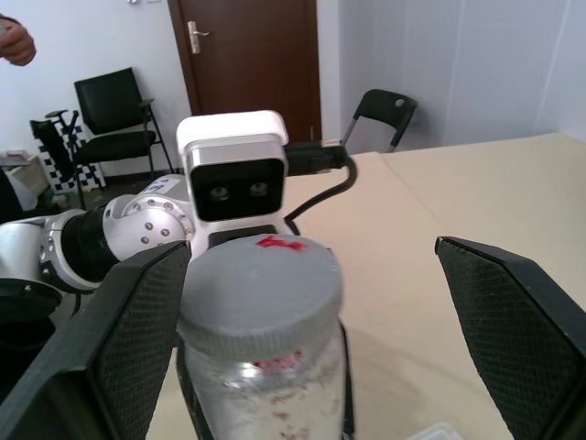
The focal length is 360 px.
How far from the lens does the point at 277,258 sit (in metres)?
0.11

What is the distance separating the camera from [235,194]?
0.544ft

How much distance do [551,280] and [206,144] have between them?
0.13 meters

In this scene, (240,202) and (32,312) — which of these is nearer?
(240,202)

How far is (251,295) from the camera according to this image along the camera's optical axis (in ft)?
0.31

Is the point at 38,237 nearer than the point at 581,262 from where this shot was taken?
Yes

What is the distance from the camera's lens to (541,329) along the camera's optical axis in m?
0.06

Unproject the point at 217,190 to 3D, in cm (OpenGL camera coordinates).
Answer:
(-3.0, 1.2, -16.1)

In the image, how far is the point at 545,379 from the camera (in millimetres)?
62

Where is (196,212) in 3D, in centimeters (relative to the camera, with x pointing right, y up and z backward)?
(-4.2, 0.3, -17.1)

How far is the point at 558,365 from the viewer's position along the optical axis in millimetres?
59

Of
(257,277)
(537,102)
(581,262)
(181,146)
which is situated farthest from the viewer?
(537,102)

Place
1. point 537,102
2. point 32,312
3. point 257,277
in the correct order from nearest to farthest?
point 257,277
point 32,312
point 537,102

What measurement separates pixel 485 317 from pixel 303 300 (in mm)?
42

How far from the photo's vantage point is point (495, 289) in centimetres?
7.6

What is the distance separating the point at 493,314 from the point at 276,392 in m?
0.06

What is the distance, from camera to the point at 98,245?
0.836 ft

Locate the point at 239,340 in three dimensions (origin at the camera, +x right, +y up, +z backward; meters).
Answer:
(-0.011, -0.030, -0.088)

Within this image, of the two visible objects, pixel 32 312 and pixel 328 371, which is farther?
pixel 32 312

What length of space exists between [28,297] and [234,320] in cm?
24.7

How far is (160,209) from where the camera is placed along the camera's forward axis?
0.25 meters

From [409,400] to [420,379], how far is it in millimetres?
24
